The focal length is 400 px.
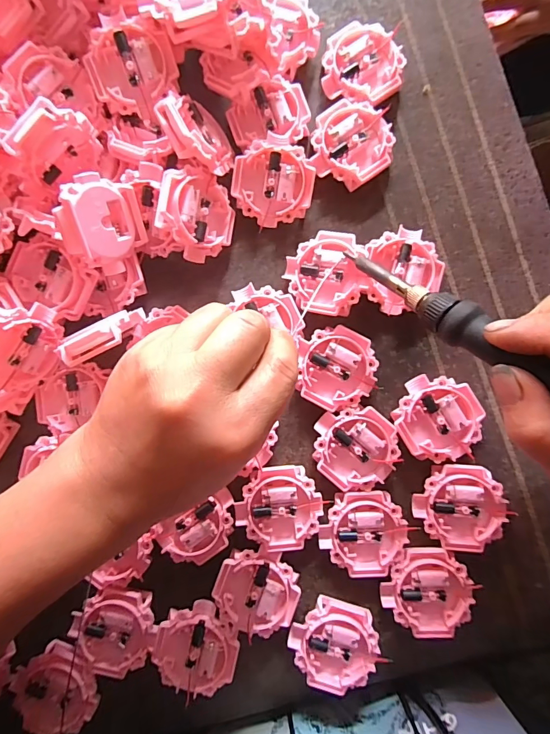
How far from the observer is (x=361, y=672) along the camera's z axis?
250 mm

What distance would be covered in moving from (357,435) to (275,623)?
0.421 feet

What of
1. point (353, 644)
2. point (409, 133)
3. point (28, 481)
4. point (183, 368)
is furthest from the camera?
point (409, 133)

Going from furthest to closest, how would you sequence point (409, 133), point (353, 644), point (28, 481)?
1. point (409, 133)
2. point (353, 644)
3. point (28, 481)

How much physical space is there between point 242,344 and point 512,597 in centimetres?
25.1

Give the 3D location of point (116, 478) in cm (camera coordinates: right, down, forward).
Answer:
(-7.2, 5.0, 18.1)

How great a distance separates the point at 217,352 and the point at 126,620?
7.89 inches

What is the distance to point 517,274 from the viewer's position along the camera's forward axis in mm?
268

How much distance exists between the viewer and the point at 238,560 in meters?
0.254

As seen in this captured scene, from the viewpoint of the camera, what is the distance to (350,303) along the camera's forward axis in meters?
0.252

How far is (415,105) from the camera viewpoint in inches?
10.80

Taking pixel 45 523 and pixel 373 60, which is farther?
pixel 373 60

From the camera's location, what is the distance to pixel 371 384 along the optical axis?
10.26 inches

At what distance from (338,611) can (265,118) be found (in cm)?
32.2

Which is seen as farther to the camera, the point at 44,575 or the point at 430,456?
the point at 430,456

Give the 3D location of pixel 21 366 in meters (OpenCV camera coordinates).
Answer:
(-0.152, 0.000, 0.238)

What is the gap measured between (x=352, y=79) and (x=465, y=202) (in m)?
0.111

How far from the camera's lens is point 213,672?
0.249 meters

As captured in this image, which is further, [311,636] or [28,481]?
[311,636]

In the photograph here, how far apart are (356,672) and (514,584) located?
0.387 feet

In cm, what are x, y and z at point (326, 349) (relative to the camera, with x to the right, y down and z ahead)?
(3.3, -1.1, 25.6)

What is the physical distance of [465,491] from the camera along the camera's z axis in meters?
0.248

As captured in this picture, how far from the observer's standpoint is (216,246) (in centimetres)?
26.0
